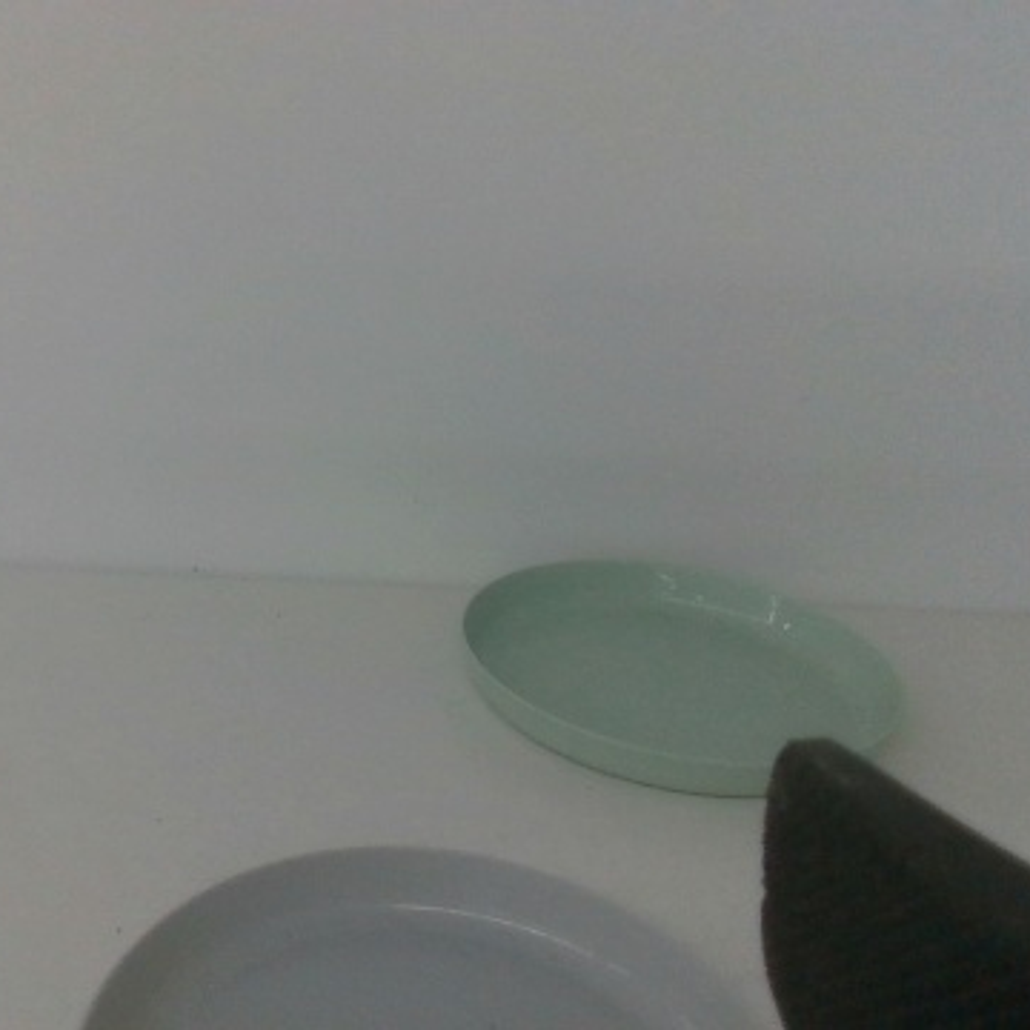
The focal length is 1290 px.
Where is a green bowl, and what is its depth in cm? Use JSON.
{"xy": [656, 668], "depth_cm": 58.3}
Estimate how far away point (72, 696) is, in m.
0.538
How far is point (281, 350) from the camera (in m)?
0.615
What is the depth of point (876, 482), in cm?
65.2
